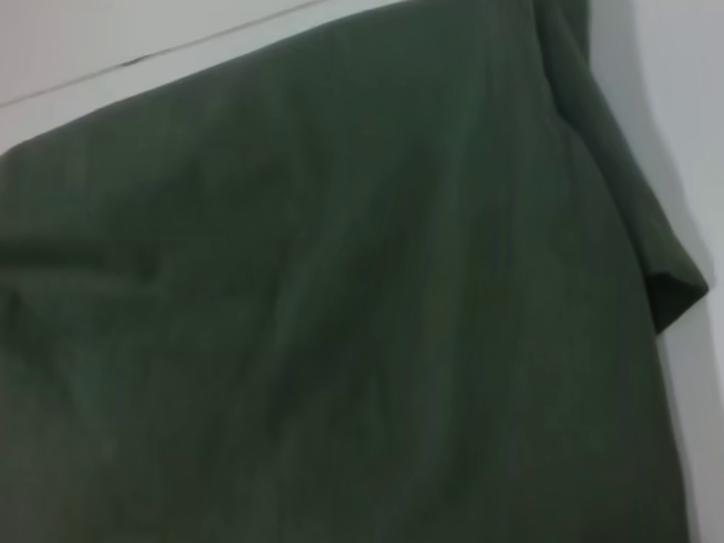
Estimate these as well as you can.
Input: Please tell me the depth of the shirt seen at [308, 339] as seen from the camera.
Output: approx. 0.284 metres
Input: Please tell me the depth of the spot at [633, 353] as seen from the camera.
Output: approx. 0.241 metres
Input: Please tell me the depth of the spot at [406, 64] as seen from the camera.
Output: approx. 0.314 metres
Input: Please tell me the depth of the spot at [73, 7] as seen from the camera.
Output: approx. 0.447 metres
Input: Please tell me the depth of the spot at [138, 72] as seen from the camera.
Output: approx. 0.401 metres
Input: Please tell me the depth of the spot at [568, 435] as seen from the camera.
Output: approx. 0.236 metres
